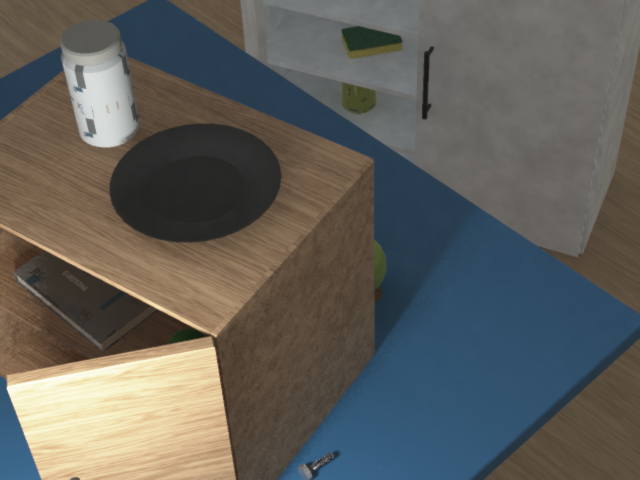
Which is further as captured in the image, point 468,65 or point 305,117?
point 468,65

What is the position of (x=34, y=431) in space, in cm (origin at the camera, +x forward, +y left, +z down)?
(106.6, 25.6, 17.2)

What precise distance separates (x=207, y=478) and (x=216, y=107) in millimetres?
385

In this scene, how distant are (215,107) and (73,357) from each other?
0.376m

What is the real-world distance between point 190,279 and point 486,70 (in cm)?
130.2

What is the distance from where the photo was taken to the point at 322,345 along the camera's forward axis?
4.156ft

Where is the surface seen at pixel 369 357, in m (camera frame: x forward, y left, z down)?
(1.409, -0.059, 0.139)

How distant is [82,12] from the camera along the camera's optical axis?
3.179 meters

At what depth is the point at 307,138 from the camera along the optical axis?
4.001 feet

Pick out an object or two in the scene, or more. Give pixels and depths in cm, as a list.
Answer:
- jar [99,83]: 115.3 cm

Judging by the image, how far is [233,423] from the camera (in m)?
1.149

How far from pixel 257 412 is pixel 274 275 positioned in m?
0.167

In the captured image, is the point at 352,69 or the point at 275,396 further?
the point at 352,69

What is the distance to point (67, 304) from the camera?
1.259 meters

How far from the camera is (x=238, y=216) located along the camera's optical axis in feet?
3.707

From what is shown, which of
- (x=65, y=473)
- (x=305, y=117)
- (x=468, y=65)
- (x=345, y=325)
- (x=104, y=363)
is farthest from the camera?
(x=468, y=65)

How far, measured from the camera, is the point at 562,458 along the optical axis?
7.137 ft

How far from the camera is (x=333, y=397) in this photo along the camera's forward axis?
1.357 m
